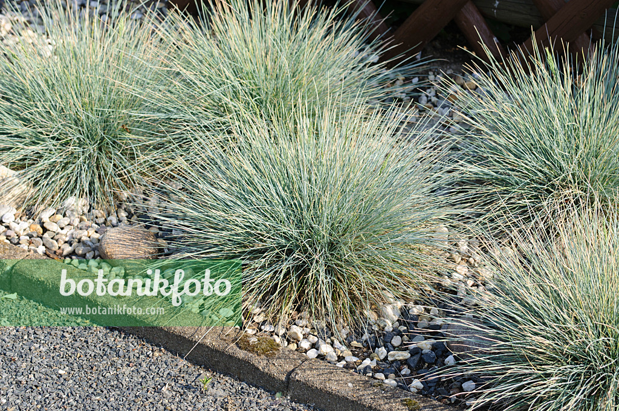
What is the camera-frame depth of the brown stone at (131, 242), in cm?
255.7
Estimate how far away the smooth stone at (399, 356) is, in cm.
206.8
